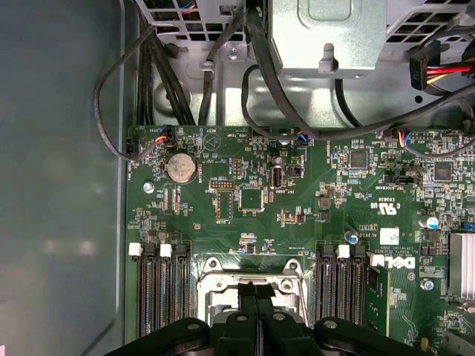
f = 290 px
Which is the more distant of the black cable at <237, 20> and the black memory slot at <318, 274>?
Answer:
The black memory slot
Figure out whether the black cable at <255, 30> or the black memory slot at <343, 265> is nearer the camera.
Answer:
The black cable
